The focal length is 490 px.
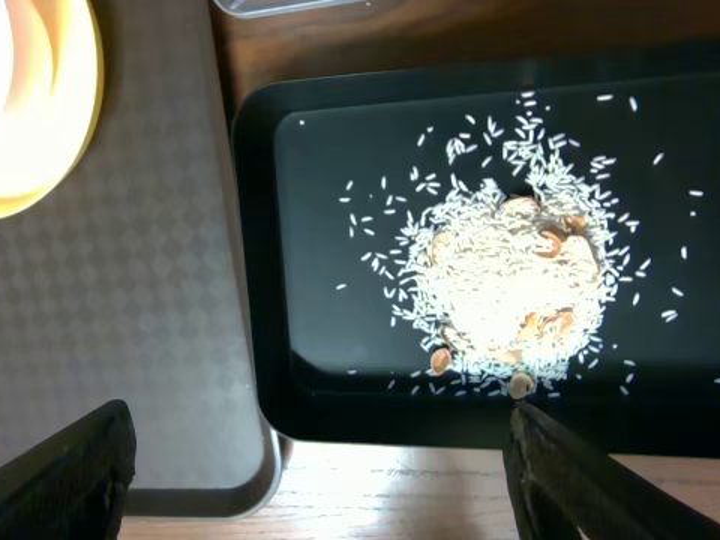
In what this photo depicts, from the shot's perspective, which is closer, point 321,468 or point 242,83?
point 242,83

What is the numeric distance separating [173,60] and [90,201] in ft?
0.331

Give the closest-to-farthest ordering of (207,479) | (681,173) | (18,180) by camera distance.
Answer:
1. (681,173)
2. (18,180)
3. (207,479)

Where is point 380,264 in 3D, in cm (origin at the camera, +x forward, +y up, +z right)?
(27.8, 0.3, 1.1)

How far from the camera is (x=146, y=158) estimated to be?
0.279 m

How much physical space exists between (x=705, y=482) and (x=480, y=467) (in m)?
0.119

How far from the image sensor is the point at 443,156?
0.862 ft

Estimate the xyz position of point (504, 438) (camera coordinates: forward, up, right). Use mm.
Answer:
(270, -91, 77)

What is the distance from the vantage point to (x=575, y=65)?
0.773ft

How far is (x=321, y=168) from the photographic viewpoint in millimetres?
270

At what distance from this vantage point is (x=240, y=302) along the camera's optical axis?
0.290 metres

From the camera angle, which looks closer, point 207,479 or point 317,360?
point 317,360

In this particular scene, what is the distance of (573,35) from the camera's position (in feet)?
0.813

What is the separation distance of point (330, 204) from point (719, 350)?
217 millimetres

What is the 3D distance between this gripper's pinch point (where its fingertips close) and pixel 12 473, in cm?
5.1

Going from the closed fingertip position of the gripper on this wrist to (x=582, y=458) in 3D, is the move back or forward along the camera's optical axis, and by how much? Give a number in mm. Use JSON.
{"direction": "back", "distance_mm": 17}

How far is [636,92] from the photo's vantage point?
0.248m

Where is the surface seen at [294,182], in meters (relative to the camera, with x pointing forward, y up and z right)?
(0.274, 0.050, -0.037)

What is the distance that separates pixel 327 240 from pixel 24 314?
0.217m

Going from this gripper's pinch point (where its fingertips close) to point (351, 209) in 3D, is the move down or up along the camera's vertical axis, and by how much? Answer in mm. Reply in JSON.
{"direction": "up", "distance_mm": 68}

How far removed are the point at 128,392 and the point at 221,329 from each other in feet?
0.278

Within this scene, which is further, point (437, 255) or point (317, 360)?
point (317, 360)

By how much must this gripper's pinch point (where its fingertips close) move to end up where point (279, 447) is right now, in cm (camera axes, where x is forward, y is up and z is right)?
(20.7, -7.7, -4.1)

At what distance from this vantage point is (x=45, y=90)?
265 mm

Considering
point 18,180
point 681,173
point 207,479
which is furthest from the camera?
point 207,479

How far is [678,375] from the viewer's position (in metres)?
0.274

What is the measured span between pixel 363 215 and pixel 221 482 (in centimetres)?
20.3
